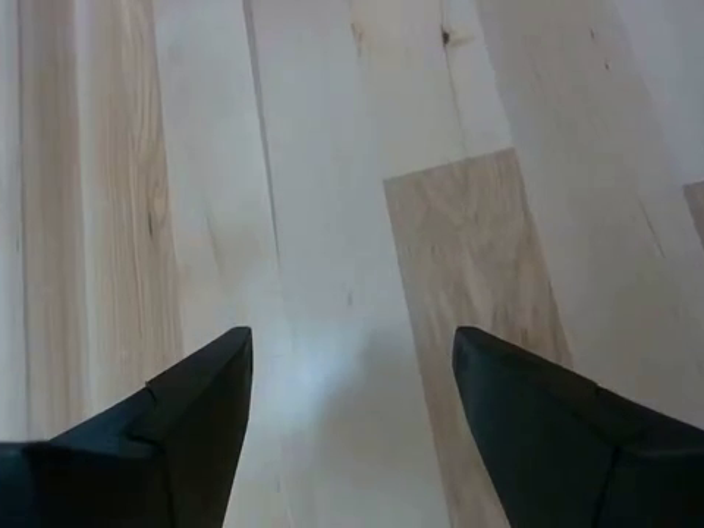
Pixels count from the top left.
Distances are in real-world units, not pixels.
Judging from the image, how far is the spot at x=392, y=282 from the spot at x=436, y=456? About 5.8 cm
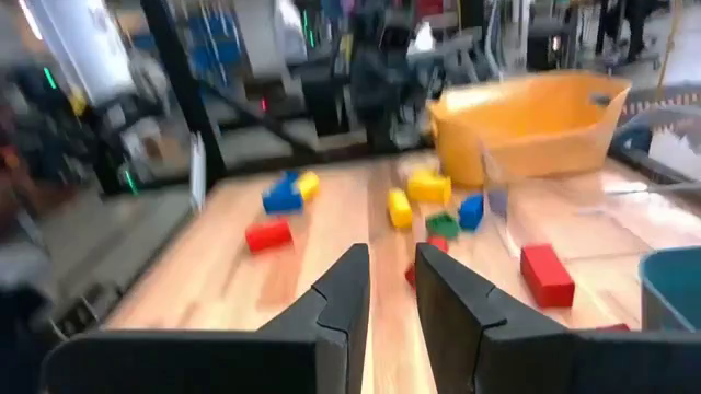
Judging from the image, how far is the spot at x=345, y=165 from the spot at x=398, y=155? About 10.7 cm
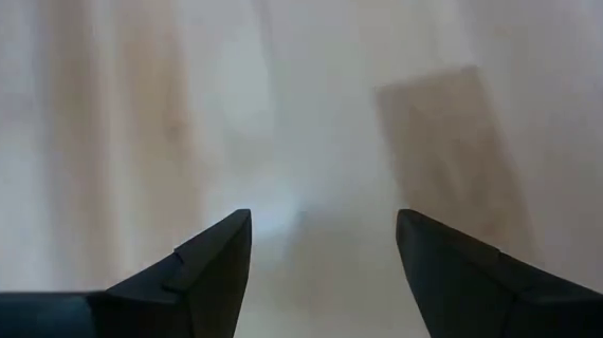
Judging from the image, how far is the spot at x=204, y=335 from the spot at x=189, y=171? About 10.2 cm
